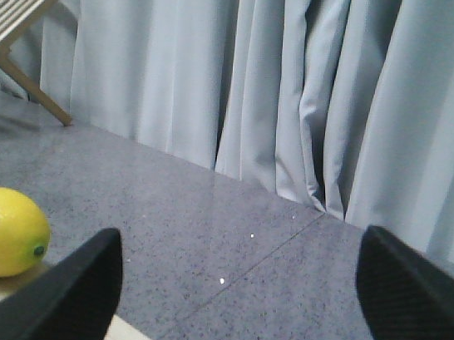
Input: Looking at this photo, what's the depth of the lemon? A rough figure will do.
Output: Roughly 12 inches from the viewpoint.
Input: Figure out whether the lemon lies left or right of the hand.
Output: Easy: left.
